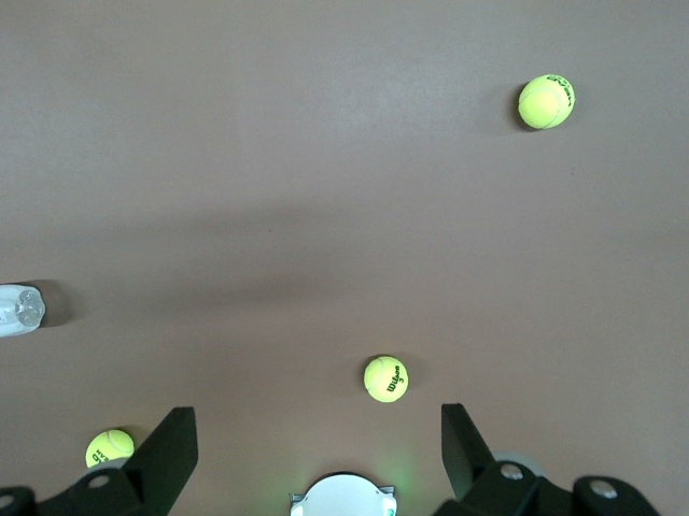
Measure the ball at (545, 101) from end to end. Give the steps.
Actual size ≈ 6.4 cm
Endpoints: (538, 78), (554, 126)
Size in the image = sqrt((554 - 538)^2 + (126 - 78)^2) = 51 px
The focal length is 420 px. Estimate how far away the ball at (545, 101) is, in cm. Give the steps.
Distance = focal length * actual size / size in the image = 420 * 6.4 / 51 = 52.7 cm
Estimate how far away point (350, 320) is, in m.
0.656
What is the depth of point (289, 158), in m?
0.585
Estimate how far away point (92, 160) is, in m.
0.580
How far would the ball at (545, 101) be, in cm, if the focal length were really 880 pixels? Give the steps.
Distance = focal length * actual size / size in the image = 880 * 6.4 / 51 = 110.4 cm
